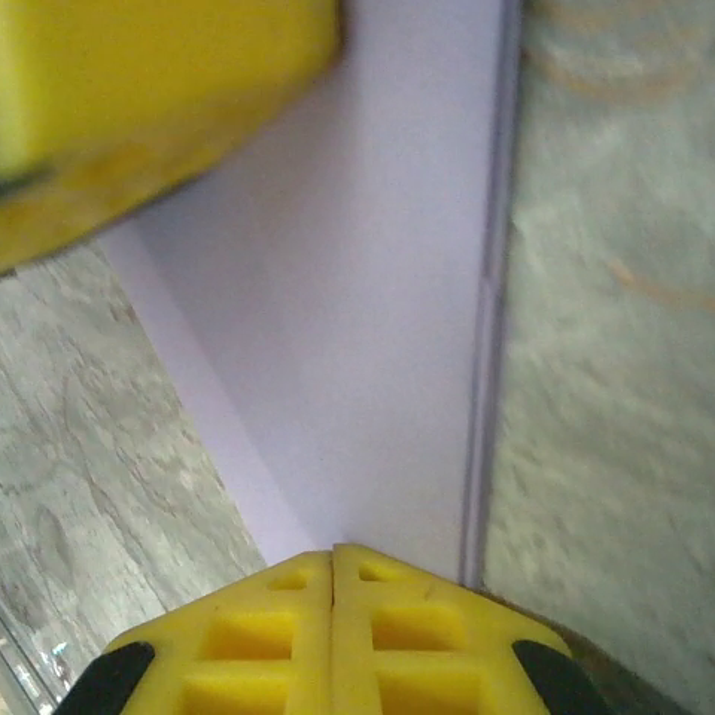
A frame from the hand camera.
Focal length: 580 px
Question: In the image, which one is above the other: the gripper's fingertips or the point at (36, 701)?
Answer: The gripper's fingertips.

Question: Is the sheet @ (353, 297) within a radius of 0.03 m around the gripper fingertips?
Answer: No.

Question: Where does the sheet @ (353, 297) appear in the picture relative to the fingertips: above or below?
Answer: Above.

